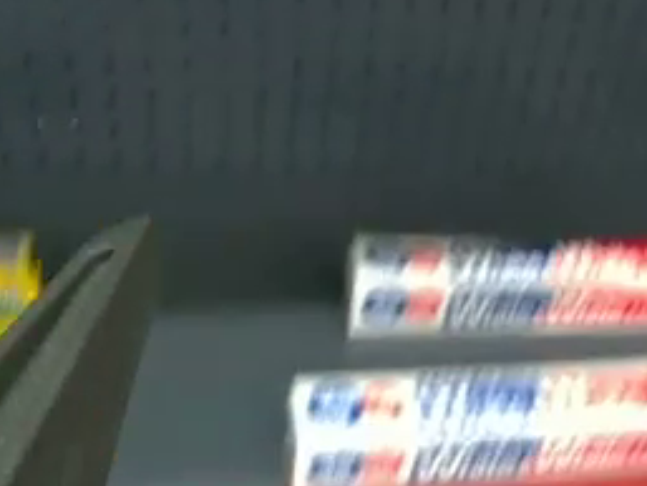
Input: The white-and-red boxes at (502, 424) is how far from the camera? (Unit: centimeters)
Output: The depth is 37.5 cm.
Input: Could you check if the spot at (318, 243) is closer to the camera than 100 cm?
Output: Yep.
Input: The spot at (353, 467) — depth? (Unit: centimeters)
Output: Depth: 37.7 cm.
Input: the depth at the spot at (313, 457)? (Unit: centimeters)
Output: 37.4 cm.
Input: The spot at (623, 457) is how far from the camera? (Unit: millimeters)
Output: Approximately 394 mm.
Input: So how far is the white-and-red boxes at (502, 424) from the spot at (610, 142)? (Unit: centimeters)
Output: Roughly 34.9 cm.
